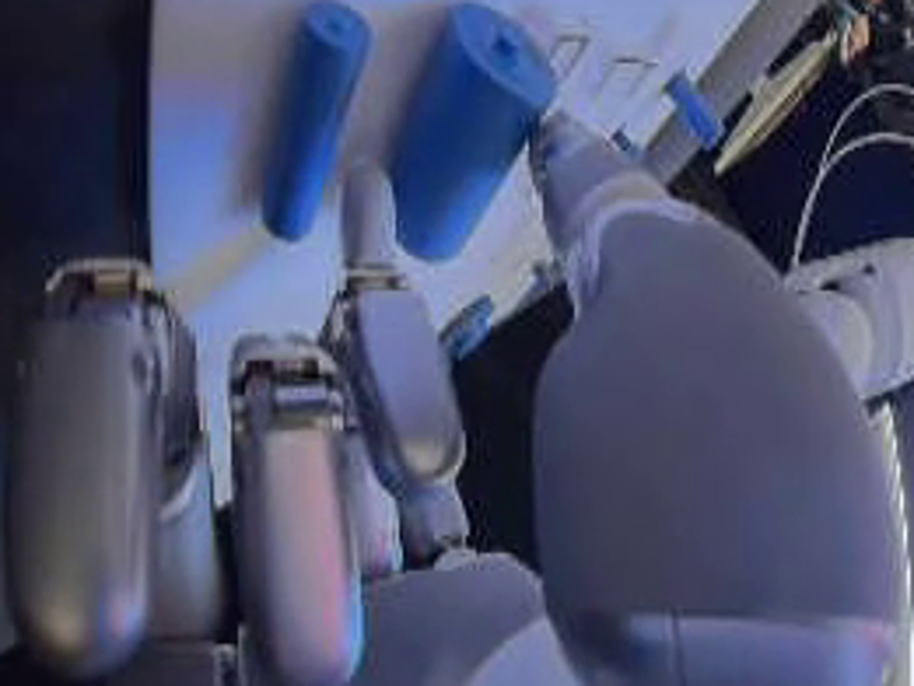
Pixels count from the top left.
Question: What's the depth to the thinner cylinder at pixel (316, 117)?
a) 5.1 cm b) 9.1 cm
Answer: b

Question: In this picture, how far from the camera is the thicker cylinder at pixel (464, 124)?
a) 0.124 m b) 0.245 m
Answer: a

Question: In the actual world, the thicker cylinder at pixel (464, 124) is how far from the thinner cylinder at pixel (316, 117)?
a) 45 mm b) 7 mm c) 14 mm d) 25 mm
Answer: a

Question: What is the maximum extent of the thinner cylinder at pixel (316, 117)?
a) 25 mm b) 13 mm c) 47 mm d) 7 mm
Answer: c

